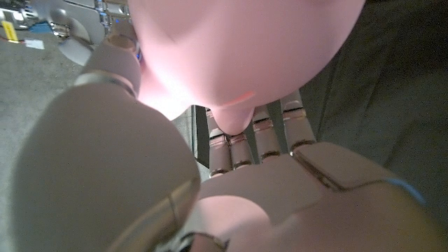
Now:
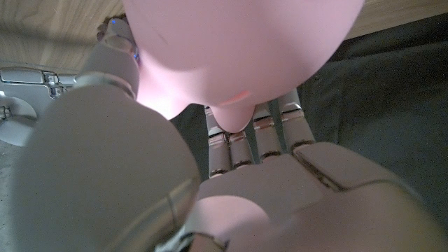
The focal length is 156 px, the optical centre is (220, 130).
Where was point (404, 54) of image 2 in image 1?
out of view
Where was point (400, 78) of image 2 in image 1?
out of view
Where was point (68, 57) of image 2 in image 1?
out of view
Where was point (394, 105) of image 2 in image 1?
out of view
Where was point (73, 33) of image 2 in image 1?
out of view
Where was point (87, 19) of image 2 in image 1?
out of view
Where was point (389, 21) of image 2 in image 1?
out of view
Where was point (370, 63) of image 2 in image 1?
out of view
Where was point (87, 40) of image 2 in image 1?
out of view
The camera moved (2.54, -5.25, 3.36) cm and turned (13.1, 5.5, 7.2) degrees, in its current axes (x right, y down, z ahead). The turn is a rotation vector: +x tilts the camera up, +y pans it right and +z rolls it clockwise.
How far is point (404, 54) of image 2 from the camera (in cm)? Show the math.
Match in image 1: out of view, so can't triangulate
Depth ≈ 37.2 cm
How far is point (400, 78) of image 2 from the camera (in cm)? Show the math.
Match in image 1: out of view, so can't triangulate
Depth ≈ 38.0 cm
